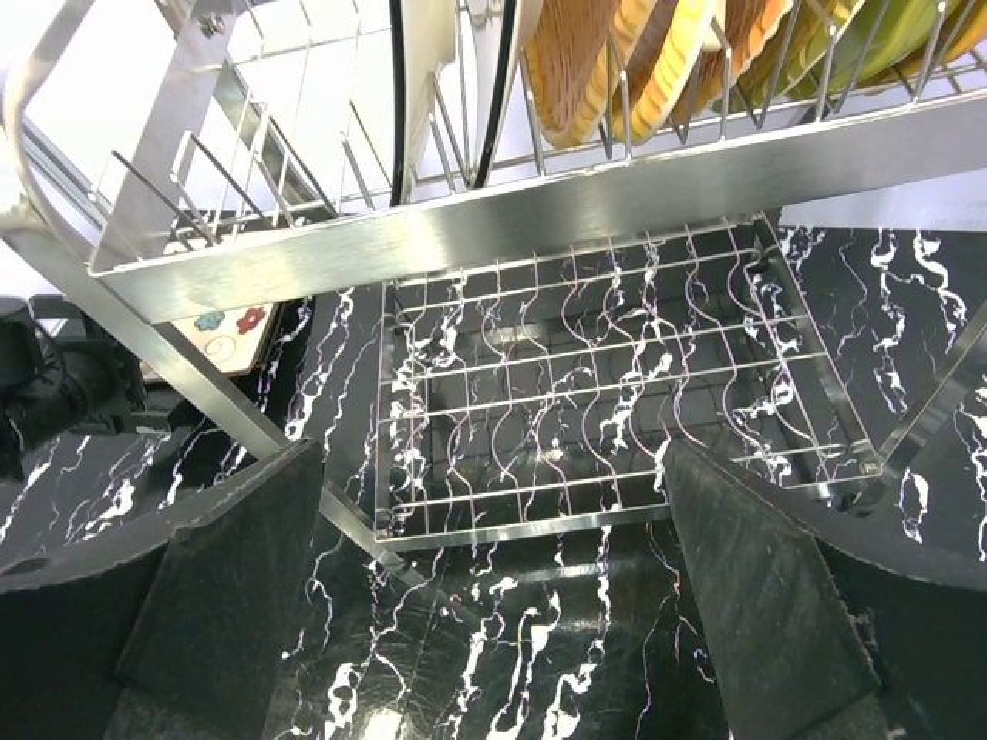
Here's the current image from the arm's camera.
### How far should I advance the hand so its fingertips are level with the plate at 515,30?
0.097 m from the fingertips.

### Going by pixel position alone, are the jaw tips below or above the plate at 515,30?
The jaw tips appear below the plate at 515,30 in the image.

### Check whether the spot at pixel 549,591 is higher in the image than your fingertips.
No.

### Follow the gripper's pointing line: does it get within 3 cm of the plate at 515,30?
No.

